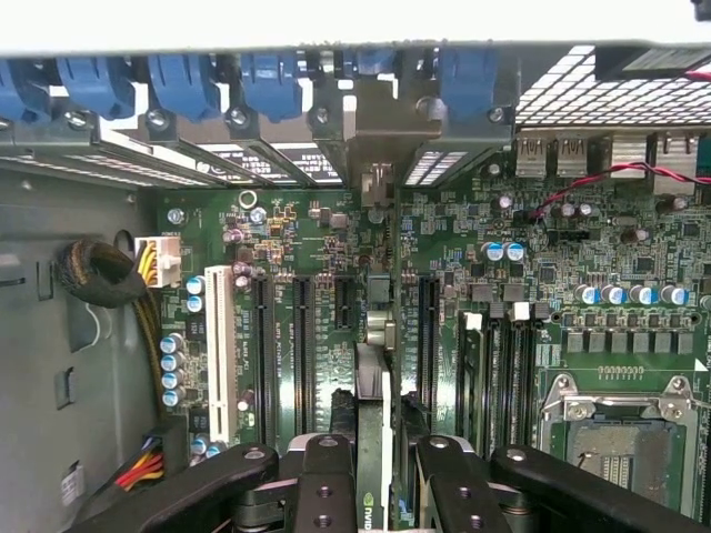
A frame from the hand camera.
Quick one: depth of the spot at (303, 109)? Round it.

10 centimetres

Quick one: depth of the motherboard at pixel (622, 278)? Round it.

21 centimetres

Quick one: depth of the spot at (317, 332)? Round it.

22 centimetres

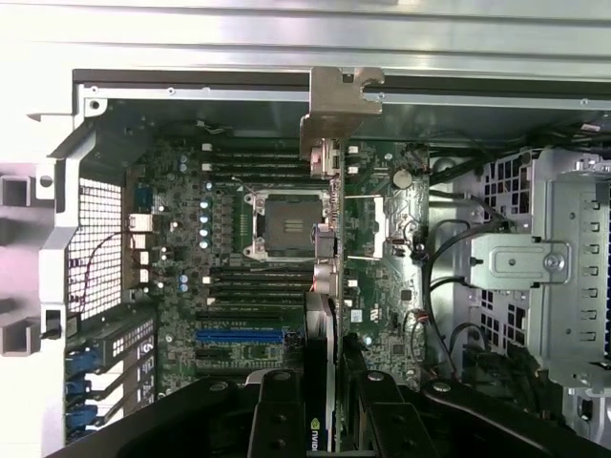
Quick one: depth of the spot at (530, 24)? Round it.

41 centimetres

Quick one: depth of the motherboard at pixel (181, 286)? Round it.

39 centimetres

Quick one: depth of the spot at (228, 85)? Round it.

24 centimetres

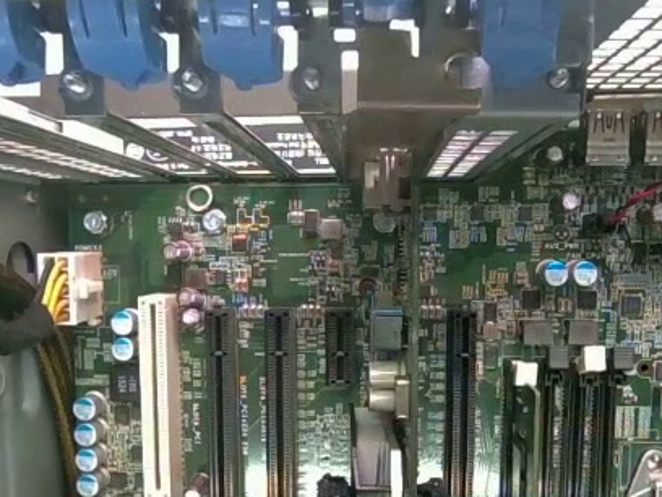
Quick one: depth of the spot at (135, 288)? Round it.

22 centimetres

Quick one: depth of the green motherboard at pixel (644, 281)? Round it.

21 centimetres

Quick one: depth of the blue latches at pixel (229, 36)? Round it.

10 centimetres

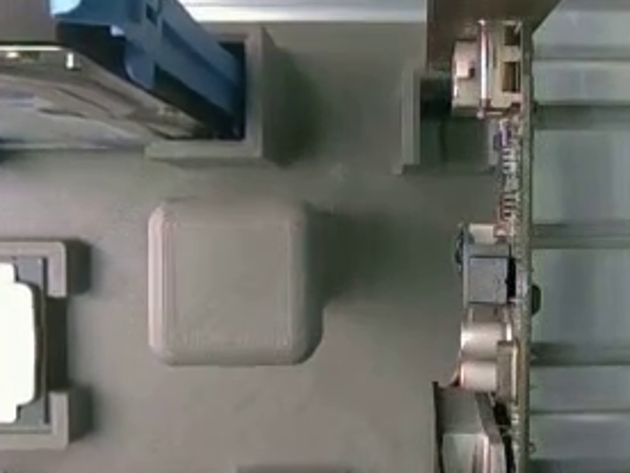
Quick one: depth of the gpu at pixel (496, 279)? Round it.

15 centimetres

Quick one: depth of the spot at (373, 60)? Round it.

29 centimetres

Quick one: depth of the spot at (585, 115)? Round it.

29 centimetres

